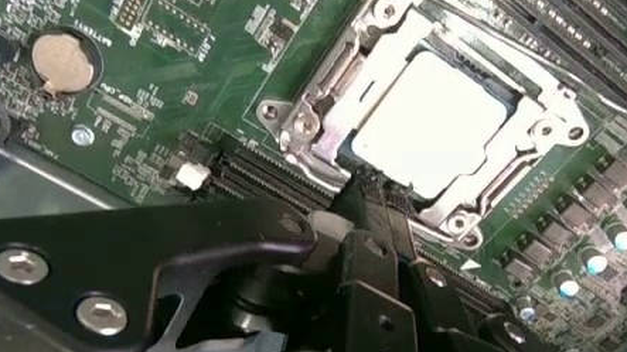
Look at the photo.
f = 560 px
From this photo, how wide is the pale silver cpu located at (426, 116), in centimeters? 4.3 centimeters
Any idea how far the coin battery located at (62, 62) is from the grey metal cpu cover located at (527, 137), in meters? 0.160 meters
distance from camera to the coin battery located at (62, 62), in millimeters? 184 millimeters
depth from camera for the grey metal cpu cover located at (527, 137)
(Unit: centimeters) 19.9 centimeters
